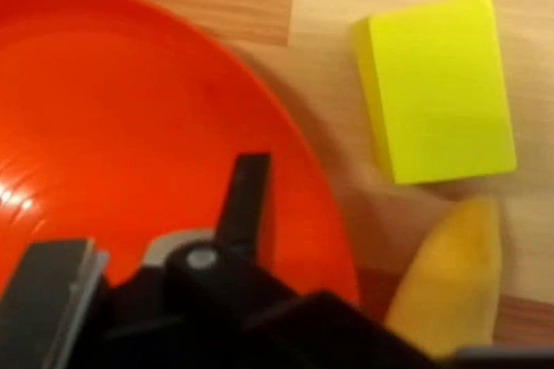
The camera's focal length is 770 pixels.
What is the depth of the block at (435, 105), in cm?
20.2
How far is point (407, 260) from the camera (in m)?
0.225
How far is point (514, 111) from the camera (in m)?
0.215
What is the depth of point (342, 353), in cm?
8.7
